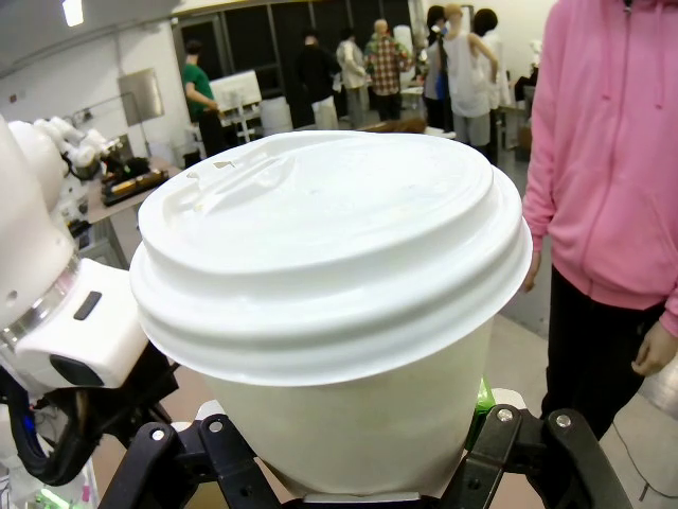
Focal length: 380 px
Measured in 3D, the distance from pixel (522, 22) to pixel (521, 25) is 0.05 m.
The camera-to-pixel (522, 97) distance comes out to 3.76 m.
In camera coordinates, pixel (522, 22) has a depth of 4.03 m.
